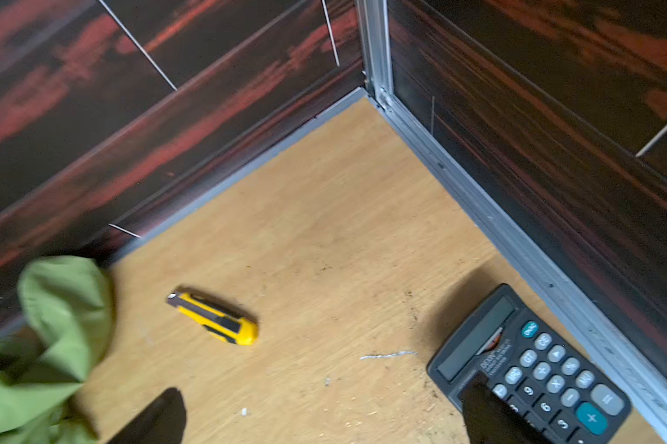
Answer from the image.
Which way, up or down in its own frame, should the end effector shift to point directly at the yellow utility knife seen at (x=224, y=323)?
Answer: down
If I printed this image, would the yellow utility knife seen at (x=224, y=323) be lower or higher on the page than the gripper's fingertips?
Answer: higher
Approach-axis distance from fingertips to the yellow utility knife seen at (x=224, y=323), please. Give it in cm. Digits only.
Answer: 23.6
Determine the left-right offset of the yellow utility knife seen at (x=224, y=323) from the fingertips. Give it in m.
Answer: 0.125 left
